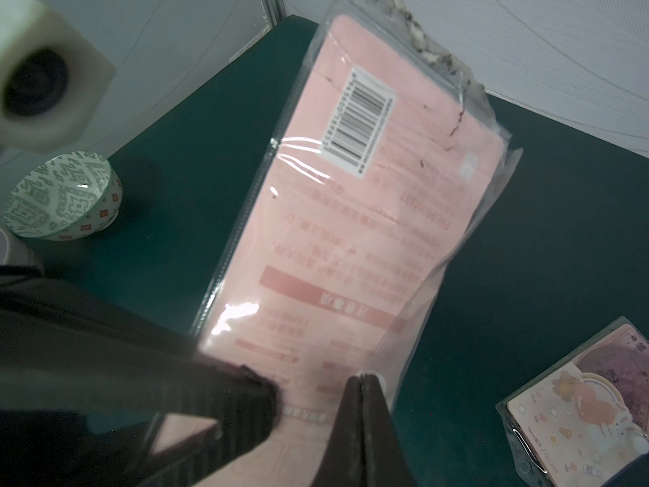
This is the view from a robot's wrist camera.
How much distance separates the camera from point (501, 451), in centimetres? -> Point (501, 451) sits about 23.9 cm away.
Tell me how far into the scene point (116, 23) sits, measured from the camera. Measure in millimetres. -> The depth is 403 mm.
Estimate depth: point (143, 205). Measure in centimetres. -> Looks like 42.5 cm.
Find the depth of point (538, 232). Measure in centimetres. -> Looks like 32.2 cm.
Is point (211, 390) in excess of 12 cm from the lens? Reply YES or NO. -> NO.
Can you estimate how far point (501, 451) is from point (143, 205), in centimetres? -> Around 51.7 cm, point to point.
